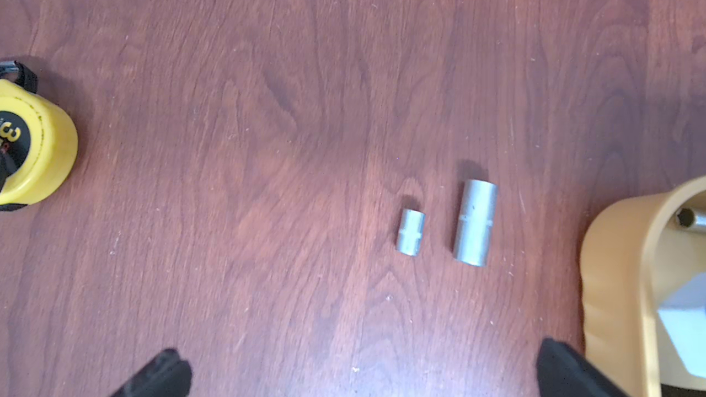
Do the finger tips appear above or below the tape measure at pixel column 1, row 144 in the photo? The finger tips appear below the tape measure at pixel column 1, row 144 in the photo.
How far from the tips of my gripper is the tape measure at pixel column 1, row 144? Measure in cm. The gap is 21.6 centimeters.
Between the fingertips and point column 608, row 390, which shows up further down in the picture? Point column 608, row 390 is further down in the picture.
